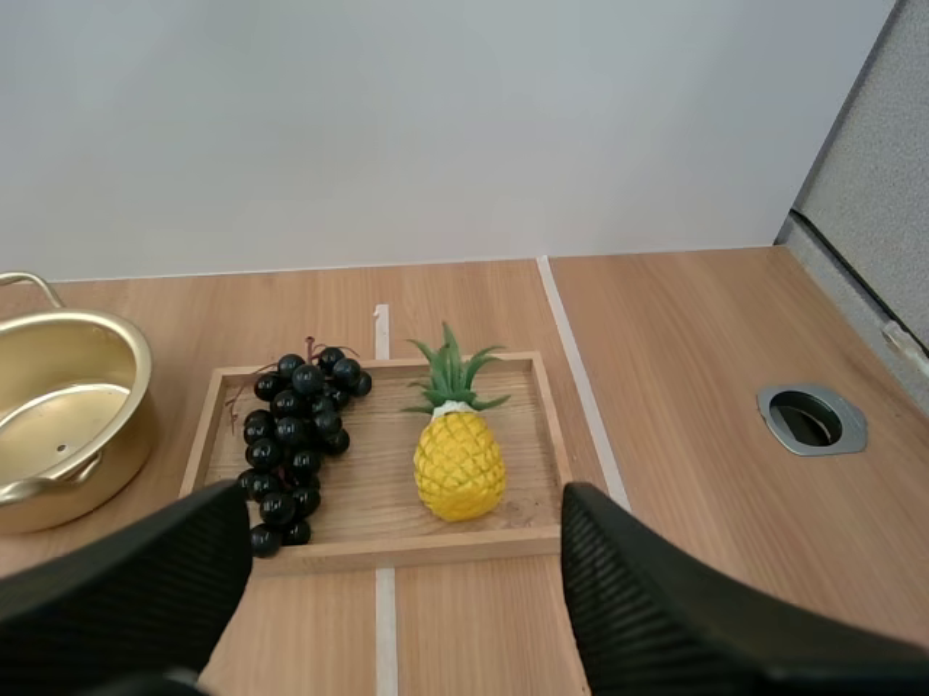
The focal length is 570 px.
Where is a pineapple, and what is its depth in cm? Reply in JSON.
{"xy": [459, 471], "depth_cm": 33.5}
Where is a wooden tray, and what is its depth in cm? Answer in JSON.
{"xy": [372, 522], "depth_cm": 37.1}
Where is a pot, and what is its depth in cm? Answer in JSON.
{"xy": [76, 366], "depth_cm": 42.7}
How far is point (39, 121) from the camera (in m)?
0.429
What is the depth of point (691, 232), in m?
0.580
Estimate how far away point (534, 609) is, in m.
0.343
